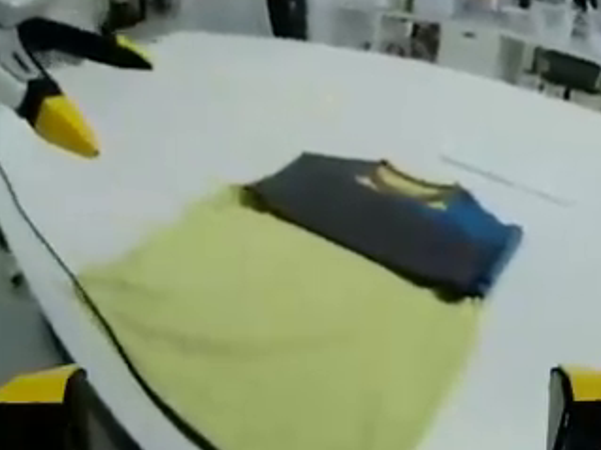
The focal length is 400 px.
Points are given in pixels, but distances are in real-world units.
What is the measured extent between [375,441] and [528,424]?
0.409 feet

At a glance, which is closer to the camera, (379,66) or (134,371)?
(134,371)

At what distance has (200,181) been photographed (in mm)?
563

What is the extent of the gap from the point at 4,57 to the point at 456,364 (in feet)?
1.369

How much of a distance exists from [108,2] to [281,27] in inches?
163.29

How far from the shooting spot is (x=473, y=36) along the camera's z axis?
2.090 meters

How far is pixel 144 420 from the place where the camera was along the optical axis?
10.71 inches

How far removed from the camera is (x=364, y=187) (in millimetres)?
534

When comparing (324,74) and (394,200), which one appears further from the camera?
(324,74)

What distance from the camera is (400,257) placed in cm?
41.5

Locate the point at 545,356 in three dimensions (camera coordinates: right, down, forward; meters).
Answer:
(0.220, 0.124, 0.300)

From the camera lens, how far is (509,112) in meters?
0.808

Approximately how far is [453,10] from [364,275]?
7.968 ft

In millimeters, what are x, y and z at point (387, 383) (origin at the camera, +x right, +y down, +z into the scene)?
(68, 128, 298)

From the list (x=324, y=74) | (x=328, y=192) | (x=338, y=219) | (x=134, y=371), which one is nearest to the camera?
(x=134, y=371)

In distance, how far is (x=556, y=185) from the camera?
539mm

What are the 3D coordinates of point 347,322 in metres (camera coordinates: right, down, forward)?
(0.042, 0.089, 0.352)

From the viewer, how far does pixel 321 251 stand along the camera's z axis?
0.434 m

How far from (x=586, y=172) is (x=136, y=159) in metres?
0.791

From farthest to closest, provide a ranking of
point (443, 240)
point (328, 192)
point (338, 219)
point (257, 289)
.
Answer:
point (328, 192), point (338, 219), point (443, 240), point (257, 289)

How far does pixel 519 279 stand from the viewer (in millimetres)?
384

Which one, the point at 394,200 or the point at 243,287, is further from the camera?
the point at 394,200

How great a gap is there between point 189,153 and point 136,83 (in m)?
0.556
